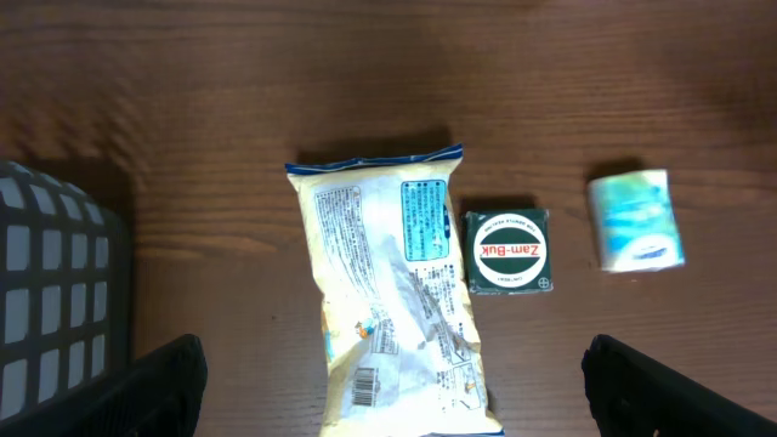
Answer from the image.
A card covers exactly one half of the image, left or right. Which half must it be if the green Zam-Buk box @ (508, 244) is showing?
left
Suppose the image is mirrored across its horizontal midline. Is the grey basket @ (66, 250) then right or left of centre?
left
